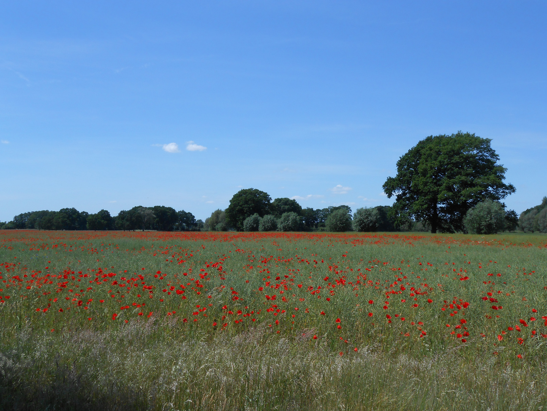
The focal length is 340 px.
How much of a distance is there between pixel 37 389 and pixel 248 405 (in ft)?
6.45

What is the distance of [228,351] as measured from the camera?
12.9ft

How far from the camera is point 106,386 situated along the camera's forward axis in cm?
319

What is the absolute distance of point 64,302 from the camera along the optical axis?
241 inches

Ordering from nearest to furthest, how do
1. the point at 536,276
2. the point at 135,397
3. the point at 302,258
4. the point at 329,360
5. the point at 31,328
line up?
the point at 135,397, the point at 329,360, the point at 31,328, the point at 536,276, the point at 302,258

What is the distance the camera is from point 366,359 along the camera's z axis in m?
3.92

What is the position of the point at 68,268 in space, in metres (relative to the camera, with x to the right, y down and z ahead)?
(-5.80, 1.77, 9.53)

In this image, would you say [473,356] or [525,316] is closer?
[473,356]

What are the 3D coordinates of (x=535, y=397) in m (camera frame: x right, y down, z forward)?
(2.48, 1.81, 3.18)

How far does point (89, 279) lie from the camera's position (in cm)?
796

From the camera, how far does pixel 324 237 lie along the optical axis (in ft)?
92.2

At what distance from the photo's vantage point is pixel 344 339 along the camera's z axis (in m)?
4.95

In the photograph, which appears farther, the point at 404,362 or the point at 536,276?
the point at 536,276

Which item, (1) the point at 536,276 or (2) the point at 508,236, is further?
(2) the point at 508,236

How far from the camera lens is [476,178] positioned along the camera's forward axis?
39.2 meters

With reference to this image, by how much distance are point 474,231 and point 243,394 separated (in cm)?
3770

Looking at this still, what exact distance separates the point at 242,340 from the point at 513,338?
12.8 ft

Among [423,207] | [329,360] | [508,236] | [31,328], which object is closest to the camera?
[329,360]

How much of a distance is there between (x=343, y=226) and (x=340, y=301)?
49434 mm

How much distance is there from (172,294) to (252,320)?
202cm

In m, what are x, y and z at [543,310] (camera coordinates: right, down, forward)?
(4.61, 1.79, 5.74)

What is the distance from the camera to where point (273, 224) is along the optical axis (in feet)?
212

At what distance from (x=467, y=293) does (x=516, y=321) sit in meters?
1.49
